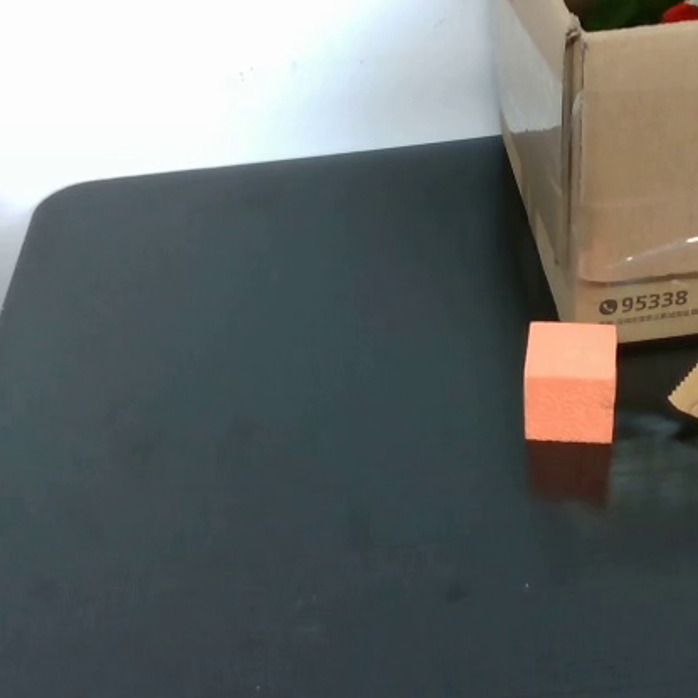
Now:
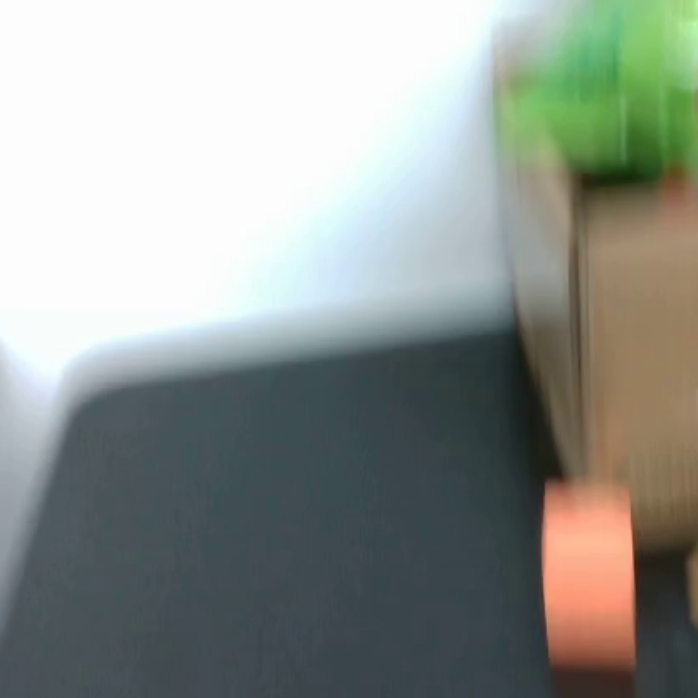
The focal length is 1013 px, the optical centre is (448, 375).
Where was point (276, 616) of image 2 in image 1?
[249, 433]
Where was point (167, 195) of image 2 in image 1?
out of view
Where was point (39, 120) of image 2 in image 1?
out of view
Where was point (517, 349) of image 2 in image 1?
[504, 172]
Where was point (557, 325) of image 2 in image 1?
[547, 138]
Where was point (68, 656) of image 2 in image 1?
[36, 466]
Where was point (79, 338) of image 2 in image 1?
[44, 147]
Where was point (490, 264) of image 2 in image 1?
[479, 81]
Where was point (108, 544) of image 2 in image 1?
[77, 357]
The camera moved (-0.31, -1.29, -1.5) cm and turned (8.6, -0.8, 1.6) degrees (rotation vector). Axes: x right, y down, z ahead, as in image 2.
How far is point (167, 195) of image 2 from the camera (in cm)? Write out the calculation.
Match in image 1: out of view, so can't triangulate
Depth by eye ~ 57.9 cm
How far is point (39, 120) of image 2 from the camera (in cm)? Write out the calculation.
Match in image 1: out of view, so can't triangulate
Depth by eye ~ 54.6 cm
